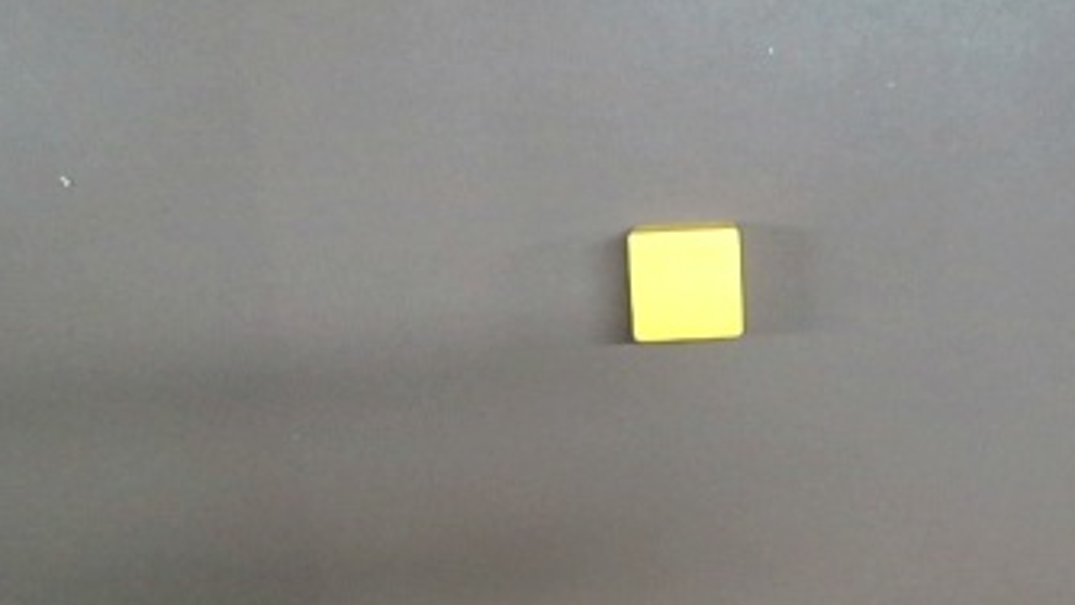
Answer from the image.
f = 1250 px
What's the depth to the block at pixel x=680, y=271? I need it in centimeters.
56.6
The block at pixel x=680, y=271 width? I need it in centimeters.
5.0
